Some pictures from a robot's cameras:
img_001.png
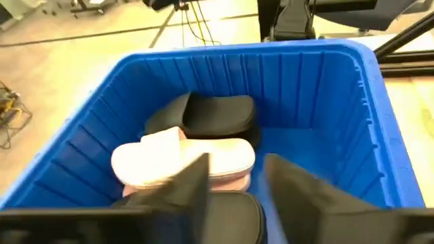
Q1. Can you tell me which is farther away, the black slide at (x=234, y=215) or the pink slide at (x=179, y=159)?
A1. pink slide

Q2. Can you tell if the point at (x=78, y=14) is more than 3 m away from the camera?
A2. yes

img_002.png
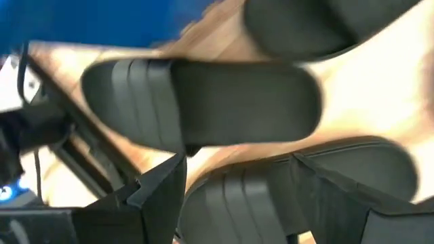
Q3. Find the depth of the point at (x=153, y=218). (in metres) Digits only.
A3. 0.065

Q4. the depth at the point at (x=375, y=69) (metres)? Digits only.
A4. 0.191

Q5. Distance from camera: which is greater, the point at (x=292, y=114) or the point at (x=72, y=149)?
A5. point at (x=72, y=149)

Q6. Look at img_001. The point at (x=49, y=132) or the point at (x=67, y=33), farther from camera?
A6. point at (x=67, y=33)

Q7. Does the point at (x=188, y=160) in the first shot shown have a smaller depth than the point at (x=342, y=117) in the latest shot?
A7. no

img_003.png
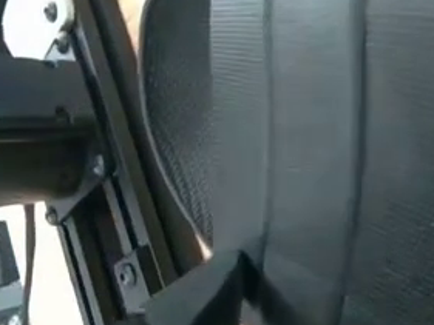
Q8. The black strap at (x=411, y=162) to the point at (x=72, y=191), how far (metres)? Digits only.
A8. 0.179

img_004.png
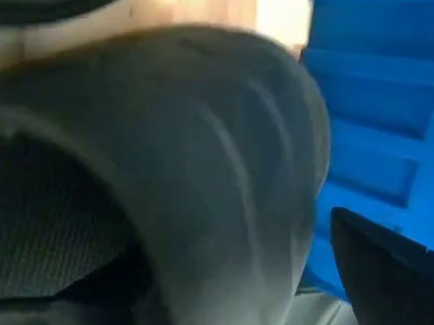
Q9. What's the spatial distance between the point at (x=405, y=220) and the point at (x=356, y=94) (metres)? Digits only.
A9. 0.062

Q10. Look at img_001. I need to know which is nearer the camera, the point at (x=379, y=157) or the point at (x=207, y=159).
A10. point at (x=207, y=159)

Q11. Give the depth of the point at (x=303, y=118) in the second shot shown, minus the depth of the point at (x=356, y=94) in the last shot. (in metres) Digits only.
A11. 0.065

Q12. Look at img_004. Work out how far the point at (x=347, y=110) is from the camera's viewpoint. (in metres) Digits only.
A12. 0.161

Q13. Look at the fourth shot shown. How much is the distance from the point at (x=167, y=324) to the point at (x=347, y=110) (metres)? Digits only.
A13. 0.129

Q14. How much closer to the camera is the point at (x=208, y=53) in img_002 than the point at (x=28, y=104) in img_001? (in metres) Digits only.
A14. 2.175

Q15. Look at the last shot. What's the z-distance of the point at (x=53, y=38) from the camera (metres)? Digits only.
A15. 0.090

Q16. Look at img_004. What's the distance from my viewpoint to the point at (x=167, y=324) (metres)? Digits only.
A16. 0.072

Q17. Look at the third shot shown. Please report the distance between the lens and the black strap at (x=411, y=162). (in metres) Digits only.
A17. 0.067

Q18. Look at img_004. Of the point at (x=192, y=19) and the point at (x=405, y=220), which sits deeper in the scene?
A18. point at (x=405, y=220)

